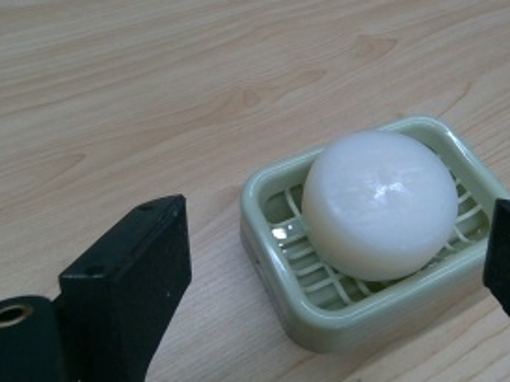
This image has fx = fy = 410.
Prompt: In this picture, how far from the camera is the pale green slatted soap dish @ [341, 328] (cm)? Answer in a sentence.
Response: The distance from the camera to the pale green slatted soap dish @ [341, 328] is 15.9 centimetres.

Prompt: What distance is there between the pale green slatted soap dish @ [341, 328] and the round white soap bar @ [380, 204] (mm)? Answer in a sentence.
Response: The distance from the pale green slatted soap dish @ [341, 328] to the round white soap bar @ [380, 204] is 52 millimetres.

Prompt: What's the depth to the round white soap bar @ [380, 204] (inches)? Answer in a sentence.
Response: The round white soap bar @ [380, 204] appears at a camera distance of 6.4 inches.

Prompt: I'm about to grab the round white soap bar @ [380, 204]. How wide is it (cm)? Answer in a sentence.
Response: To grasp the round white soap bar @ [380, 204], the gripper must open about 6.5 centimetres.

